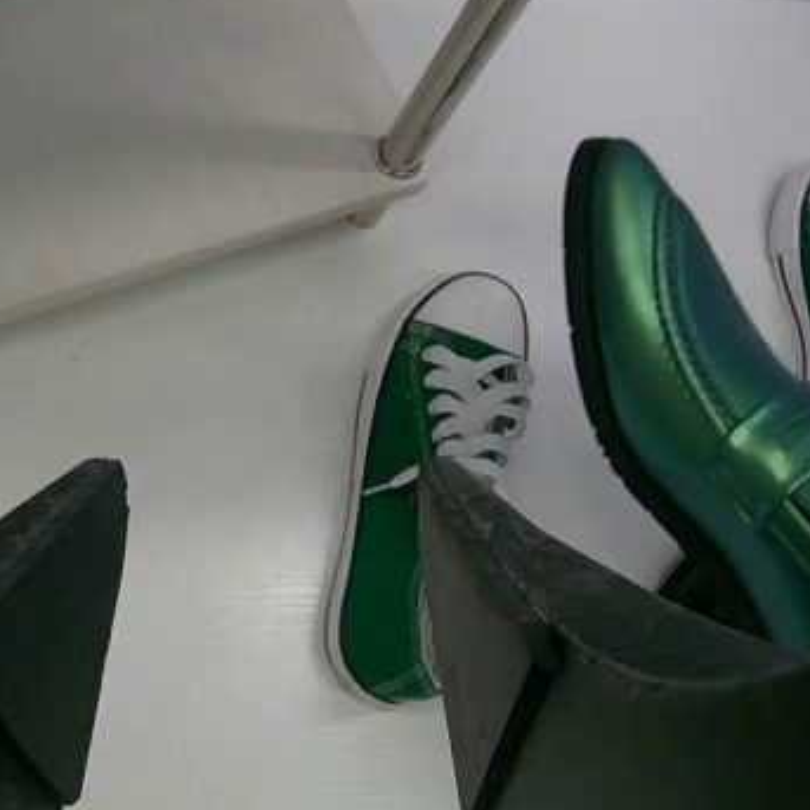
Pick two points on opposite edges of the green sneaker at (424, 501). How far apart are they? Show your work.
Physical size ≈ 25.2 cm
Opposite edges: (384, 704), (470, 273)
Size in the image = √((470 − 384)² + (704 − 273)²) = 439 px
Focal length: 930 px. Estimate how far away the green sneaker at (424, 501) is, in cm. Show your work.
Distance from the camera = focal length × physical size ÷ size in the image = 930 × 25.2 ÷ 439 = 53.4 cm
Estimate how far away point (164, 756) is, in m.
0.459
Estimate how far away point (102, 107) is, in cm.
49.7
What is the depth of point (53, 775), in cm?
11.0
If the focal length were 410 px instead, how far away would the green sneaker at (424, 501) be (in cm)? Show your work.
Distance from the camera = focal length × physical size ÷ size in the image = 410 × 25.2 ÷ 439 = 23.5 cm
